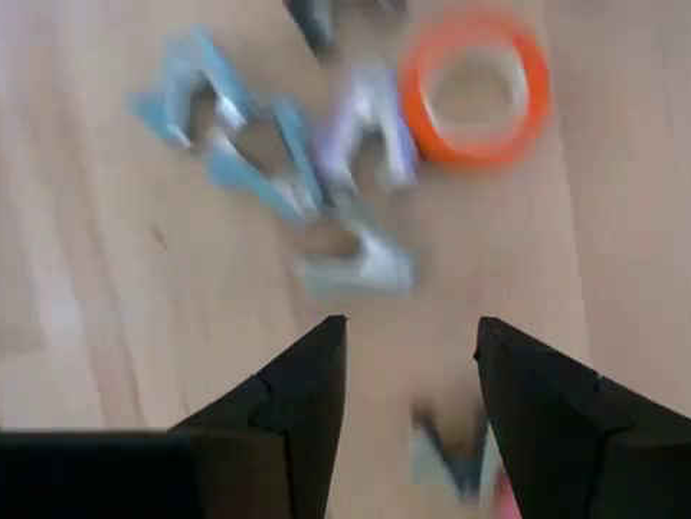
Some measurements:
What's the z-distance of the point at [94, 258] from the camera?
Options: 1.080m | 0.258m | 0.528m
0.258m
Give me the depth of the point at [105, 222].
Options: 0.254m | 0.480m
0.254m
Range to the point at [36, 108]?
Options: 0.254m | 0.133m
0.254m
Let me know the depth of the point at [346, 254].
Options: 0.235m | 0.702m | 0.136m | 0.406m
0.235m
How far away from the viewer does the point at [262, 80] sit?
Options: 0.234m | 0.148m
0.234m
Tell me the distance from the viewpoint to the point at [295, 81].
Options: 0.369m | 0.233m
0.233m
